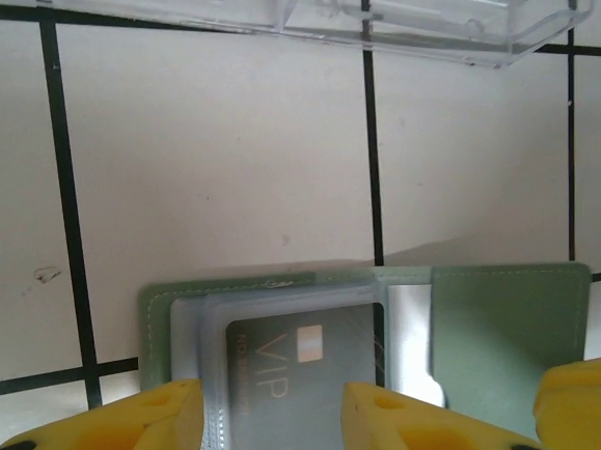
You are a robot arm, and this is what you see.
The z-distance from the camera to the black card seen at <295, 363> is 12.6 cm.
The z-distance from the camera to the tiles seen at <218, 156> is 12.8 cm.
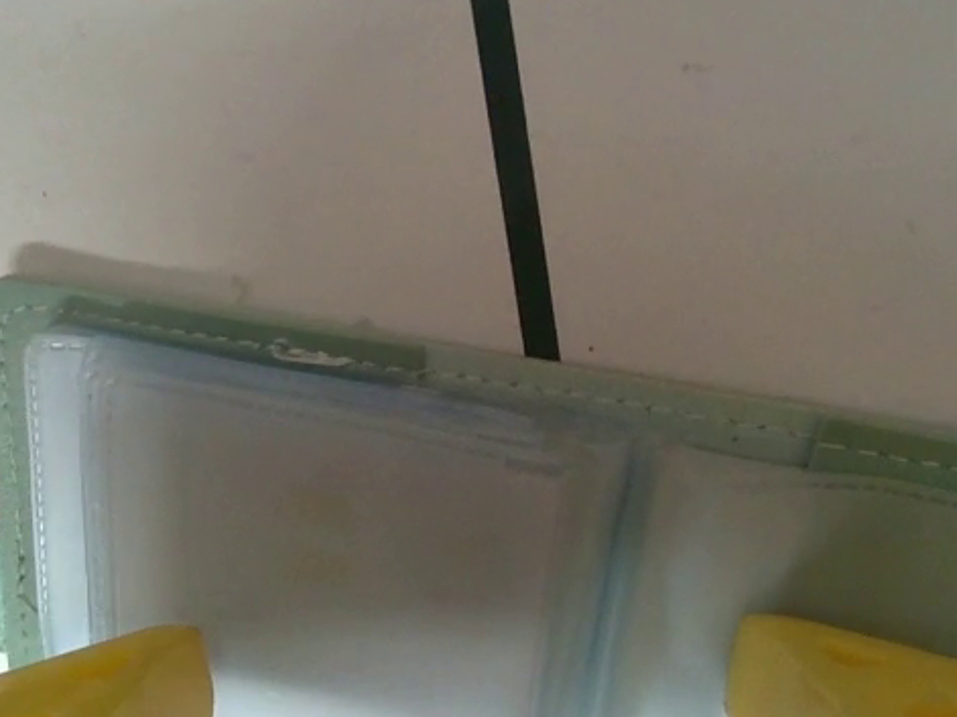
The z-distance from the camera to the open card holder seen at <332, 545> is 9.4 cm.
